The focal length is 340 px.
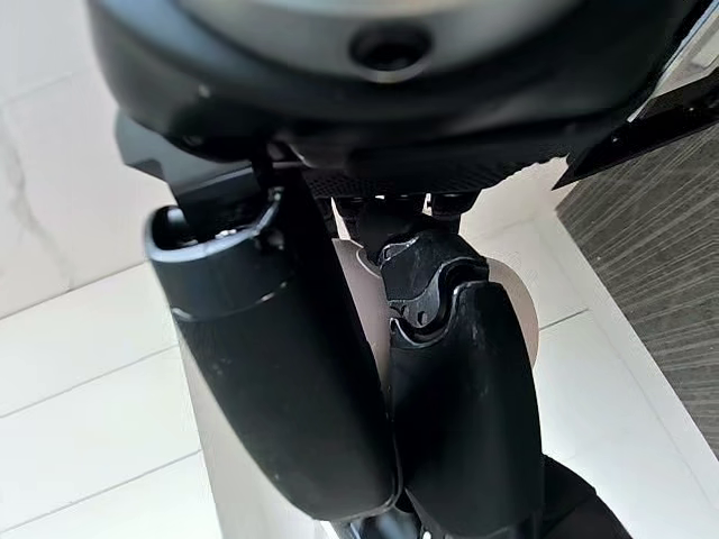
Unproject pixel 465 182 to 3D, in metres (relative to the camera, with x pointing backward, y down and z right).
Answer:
(-0.077, -0.023, 0.024)

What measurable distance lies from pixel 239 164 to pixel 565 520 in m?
0.13

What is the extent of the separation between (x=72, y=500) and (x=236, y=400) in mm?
1165

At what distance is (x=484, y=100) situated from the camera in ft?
0.18

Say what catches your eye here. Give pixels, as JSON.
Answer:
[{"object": "cup", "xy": [524, 323]}]

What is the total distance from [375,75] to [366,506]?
3.52 inches

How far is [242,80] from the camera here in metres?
0.04

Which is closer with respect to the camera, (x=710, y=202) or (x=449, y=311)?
(x=449, y=311)

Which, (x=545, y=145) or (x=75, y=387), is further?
(x=75, y=387)

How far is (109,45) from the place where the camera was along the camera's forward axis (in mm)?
46

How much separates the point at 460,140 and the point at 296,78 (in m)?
0.03

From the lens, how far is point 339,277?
72 mm

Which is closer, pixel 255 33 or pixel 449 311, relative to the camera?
pixel 255 33

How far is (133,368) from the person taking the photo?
896 millimetres

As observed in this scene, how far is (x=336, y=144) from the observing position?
59mm

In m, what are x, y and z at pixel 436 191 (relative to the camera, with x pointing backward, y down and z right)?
(-0.081, -0.022, 0.019)

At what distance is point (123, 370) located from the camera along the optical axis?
0.90 meters

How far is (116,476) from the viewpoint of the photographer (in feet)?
2.78
